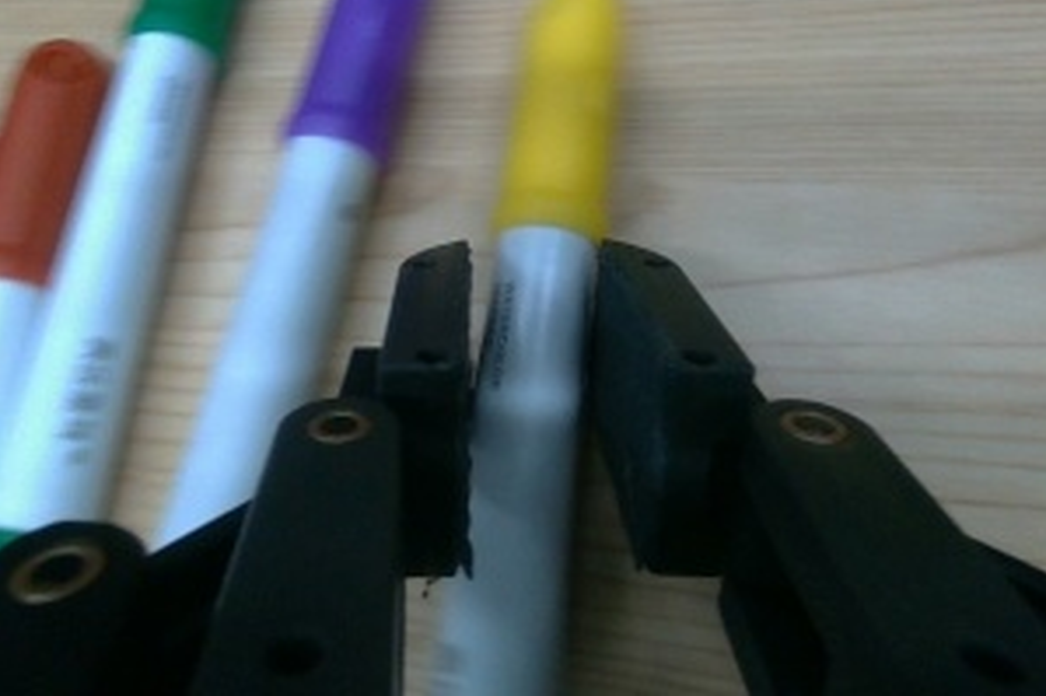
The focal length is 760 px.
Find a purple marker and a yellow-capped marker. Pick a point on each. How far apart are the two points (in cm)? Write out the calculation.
Purple marker: at (271, 365), depth ~ 11.1 cm
Yellow-capped marker: at (554, 194), depth ~ 9.4 cm
Gap in the image plane ~ 4.5 cm
Depth gap = 11.1 - 9.4 = 1.7 cm
Distance = sqrt(gap in the image plane**2 + depth gap**2) = sqrt(4.5**2 + 1.7**2) = 4.8 cm
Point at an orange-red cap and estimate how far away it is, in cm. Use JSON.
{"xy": [40, 152], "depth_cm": 12.6}
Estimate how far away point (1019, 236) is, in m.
0.110
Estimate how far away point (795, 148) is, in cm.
12.1
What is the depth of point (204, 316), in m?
0.126
